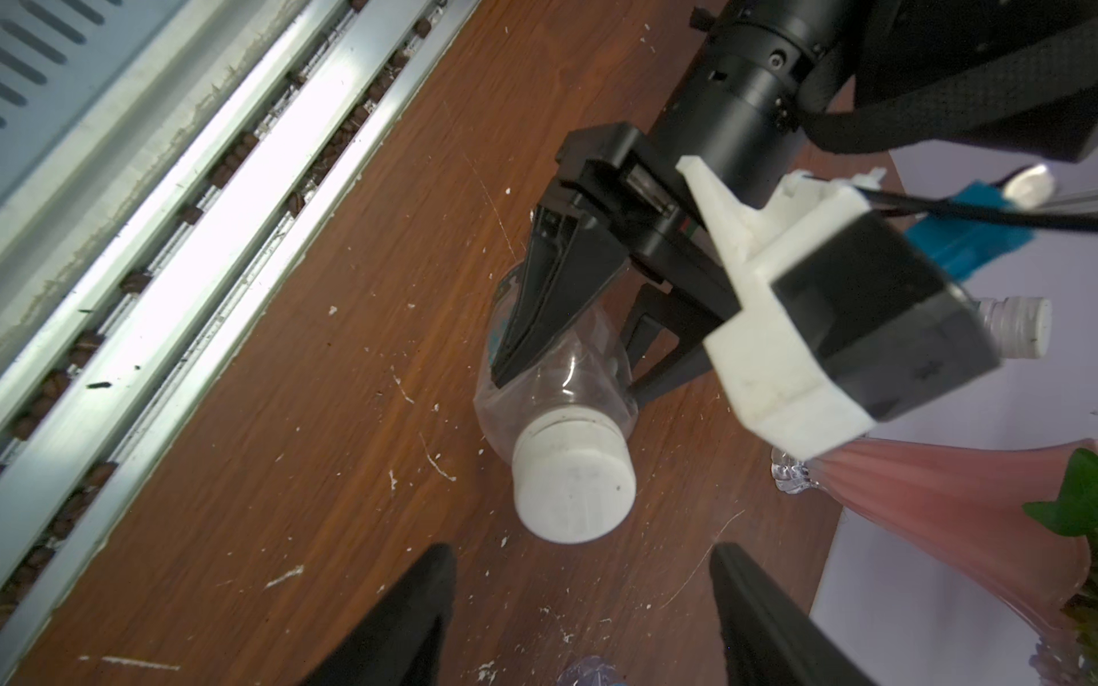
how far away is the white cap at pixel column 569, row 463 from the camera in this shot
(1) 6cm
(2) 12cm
2
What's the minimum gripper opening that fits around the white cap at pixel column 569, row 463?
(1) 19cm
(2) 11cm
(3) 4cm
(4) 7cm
3
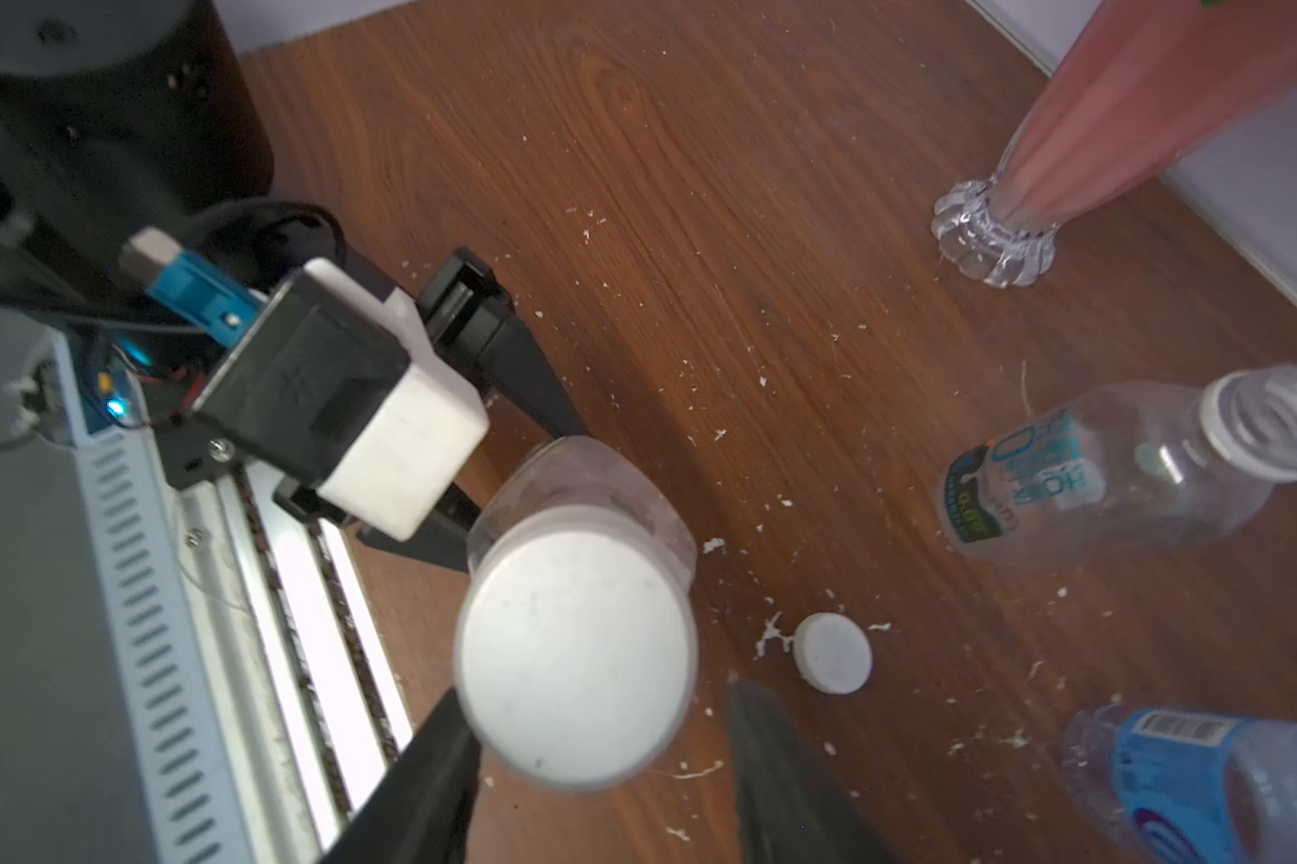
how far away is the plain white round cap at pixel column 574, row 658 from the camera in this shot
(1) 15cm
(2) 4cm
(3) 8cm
3
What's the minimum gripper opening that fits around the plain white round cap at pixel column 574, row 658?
4cm
